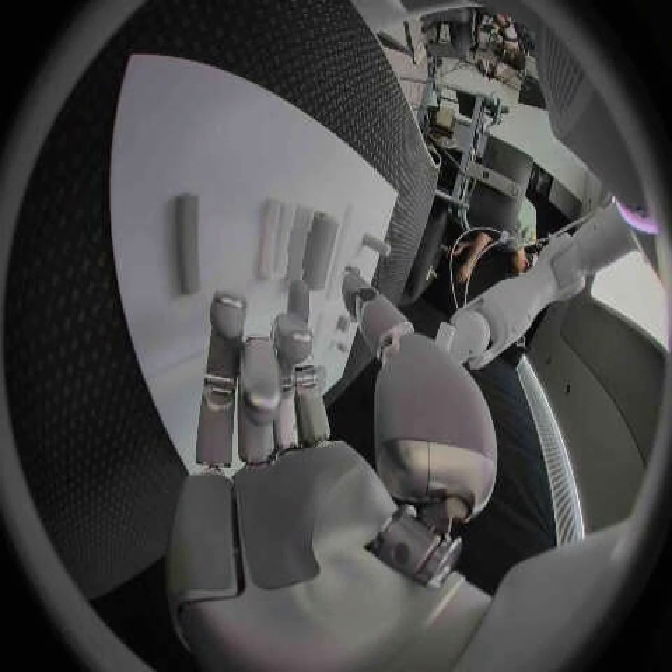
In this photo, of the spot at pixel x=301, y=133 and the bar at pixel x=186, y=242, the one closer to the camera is the bar at pixel x=186, y=242.
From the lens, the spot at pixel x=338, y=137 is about 151 millimeters away.
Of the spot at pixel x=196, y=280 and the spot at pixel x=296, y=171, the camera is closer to the spot at pixel x=196, y=280.
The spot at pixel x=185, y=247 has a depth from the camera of 89 millimeters.
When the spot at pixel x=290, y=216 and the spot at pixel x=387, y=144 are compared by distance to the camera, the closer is the spot at pixel x=290, y=216.
